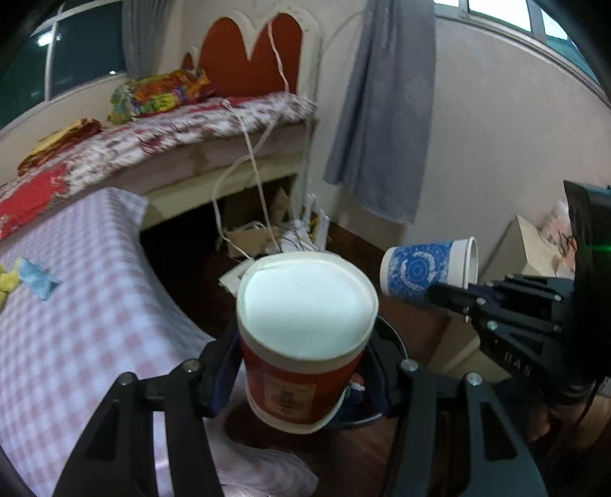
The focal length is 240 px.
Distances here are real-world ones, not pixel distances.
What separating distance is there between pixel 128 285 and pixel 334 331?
0.686 ft

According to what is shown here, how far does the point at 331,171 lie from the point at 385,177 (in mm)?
180

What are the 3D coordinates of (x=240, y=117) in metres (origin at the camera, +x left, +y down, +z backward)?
(0.168, -0.416, -0.572)

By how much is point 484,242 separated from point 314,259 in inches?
28.26

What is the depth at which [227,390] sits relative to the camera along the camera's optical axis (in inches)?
3.07

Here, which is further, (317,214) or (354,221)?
(317,214)

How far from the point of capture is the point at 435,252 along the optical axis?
6.54 inches

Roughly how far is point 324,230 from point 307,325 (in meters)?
0.791

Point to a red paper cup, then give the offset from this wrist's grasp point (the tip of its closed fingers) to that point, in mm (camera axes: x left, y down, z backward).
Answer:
(306, 344), offset (-3, -9, 61)

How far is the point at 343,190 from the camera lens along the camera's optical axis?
869mm

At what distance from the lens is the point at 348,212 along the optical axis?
2.967ft

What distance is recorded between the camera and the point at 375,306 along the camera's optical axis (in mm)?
83

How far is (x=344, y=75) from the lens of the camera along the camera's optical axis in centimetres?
60.6

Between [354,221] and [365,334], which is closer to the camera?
[365,334]

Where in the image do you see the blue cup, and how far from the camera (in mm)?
(419, 272), 172 mm

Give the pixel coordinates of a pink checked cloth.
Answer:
(96, 287)

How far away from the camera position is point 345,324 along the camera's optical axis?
7.6cm

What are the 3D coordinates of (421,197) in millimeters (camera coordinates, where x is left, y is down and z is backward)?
(-392, -200, -649)

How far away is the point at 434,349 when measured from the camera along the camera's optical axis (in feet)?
2.061

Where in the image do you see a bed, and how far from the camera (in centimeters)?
(172,126), 45.4 centimeters
